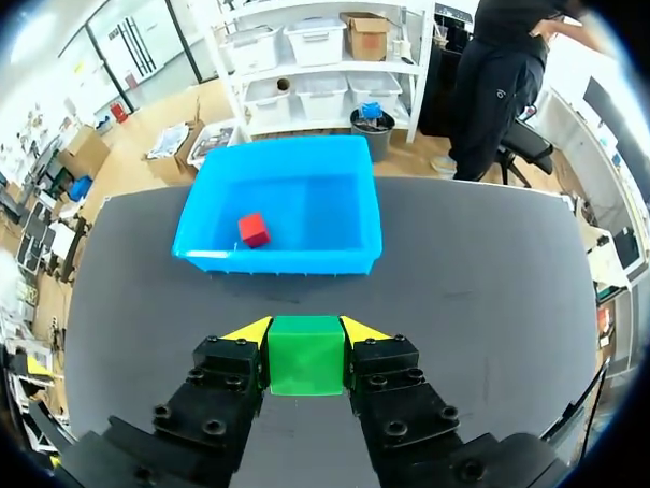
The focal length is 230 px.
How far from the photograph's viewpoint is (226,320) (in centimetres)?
24.5

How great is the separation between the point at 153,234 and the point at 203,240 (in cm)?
13.5

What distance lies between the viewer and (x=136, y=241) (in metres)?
0.304

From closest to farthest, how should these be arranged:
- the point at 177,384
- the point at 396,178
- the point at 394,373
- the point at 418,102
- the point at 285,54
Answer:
the point at 394,373 → the point at 177,384 → the point at 396,178 → the point at 285,54 → the point at 418,102

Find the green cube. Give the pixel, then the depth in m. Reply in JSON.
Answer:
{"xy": [305, 355], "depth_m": 0.090}

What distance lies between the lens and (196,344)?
0.232 metres

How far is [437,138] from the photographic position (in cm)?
138.5

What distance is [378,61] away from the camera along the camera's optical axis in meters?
0.871

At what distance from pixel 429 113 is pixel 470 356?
5.111ft

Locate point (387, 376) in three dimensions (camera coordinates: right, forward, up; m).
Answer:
(0.023, 0.070, -0.048)

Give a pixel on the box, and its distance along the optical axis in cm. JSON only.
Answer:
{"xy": [274, 218], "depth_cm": 30.1}

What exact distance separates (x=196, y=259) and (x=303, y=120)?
1317 mm

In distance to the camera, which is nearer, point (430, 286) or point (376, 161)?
point (430, 286)

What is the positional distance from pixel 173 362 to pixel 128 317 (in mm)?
120

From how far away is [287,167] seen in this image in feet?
1.020

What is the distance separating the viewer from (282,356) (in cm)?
8.9

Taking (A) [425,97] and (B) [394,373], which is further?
(A) [425,97]

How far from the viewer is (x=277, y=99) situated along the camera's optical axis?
3.585 ft

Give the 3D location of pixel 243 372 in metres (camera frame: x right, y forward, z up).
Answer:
(-0.029, 0.070, -0.047)
